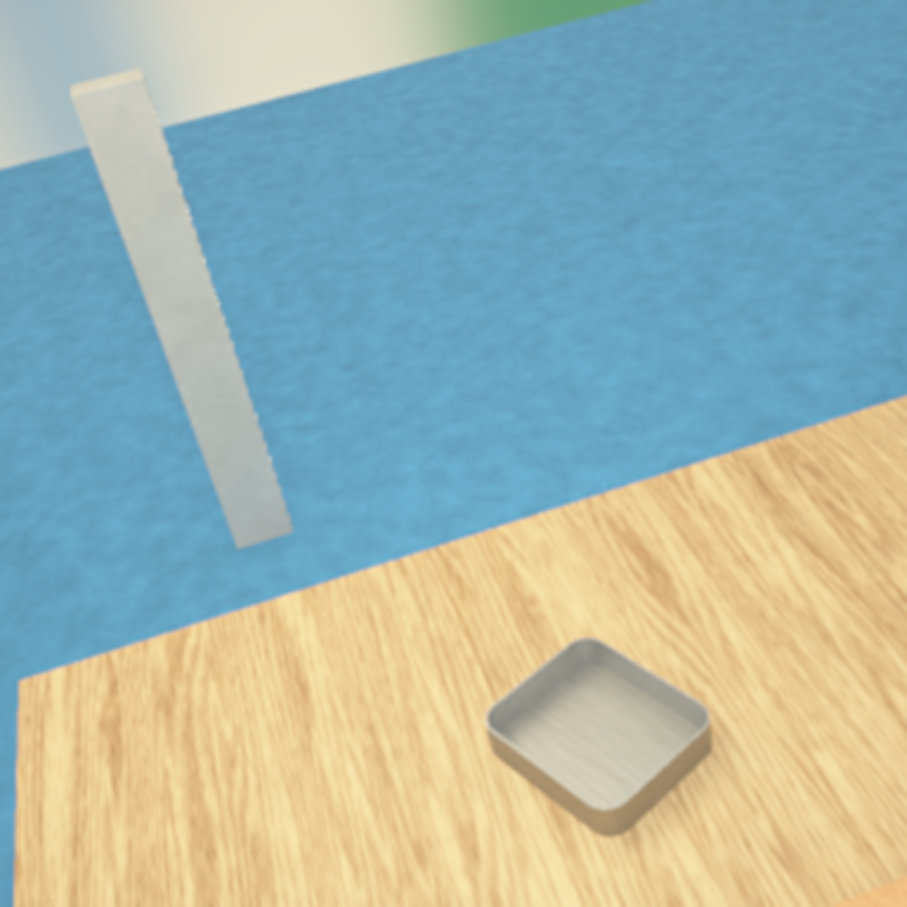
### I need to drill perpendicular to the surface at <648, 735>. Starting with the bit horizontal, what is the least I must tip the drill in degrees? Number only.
90

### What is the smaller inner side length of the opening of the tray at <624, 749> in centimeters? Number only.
11.6

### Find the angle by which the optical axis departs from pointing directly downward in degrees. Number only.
55

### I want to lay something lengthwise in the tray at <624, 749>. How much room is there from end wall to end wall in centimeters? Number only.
13.4

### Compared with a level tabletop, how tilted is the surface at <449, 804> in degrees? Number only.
0

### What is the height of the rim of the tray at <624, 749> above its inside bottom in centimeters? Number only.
2.8

